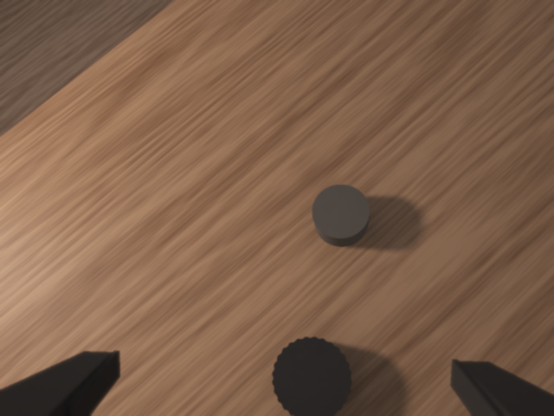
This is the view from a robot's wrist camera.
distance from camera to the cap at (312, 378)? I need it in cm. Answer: 25.9cm
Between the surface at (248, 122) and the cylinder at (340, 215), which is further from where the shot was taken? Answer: the surface at (248, 122)
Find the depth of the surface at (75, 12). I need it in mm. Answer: 1437mm
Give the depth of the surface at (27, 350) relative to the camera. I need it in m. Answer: 0.309m
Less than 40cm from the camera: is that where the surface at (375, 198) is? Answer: yes
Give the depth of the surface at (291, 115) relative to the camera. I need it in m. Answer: 0.340m
